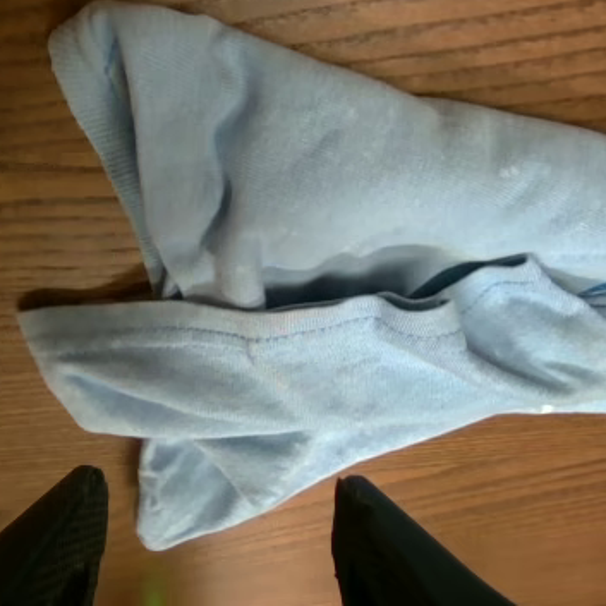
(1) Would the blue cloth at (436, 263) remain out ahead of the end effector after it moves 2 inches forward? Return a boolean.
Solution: true
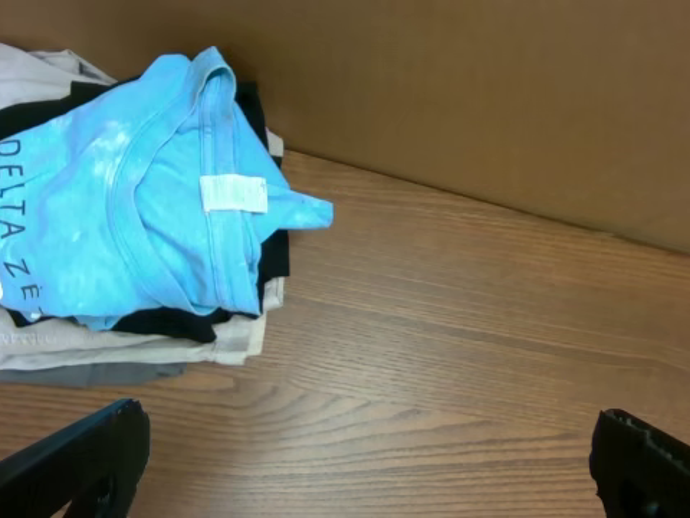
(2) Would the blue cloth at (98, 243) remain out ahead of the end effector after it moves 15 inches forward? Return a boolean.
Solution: false
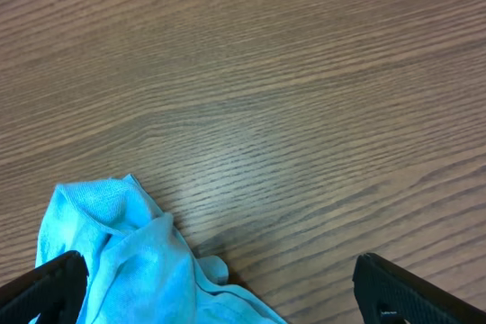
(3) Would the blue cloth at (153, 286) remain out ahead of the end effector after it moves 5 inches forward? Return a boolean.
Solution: false
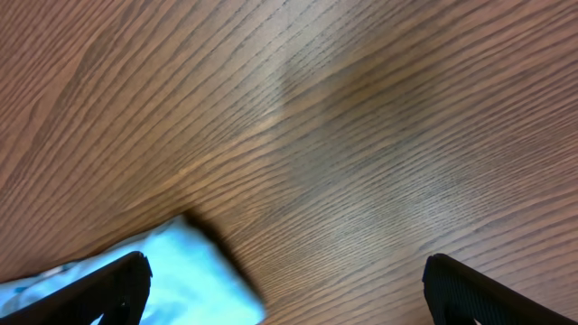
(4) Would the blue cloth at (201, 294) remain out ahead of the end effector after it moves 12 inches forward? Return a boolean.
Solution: false
